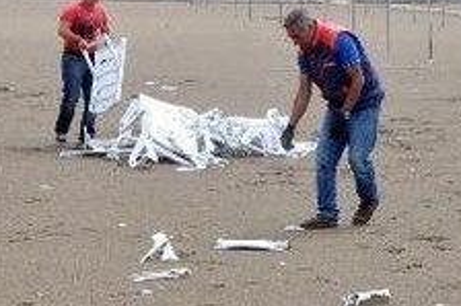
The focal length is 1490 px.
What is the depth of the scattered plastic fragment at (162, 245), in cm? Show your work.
Opposite edges: (140, 259), (180, 259)
Actual size ≈ 25.4 cm
Size in the image = 180 − 140 = 40 px
Distance from the camera = focal length × actual size / size in the image = 1490 × 25.4 / 40 = 946.1 cm
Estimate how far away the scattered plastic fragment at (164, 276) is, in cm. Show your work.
Opposite edges: (131, 278), (189, 271)
Actual size ≈ 34.4 cm
Size in the image = √((189 − 131)² + (278 − 271)²) = 58 px
Distance from the camera = focal length × actual size / size in the image = 1490 × 34.4 / 58 = 883.7 cm
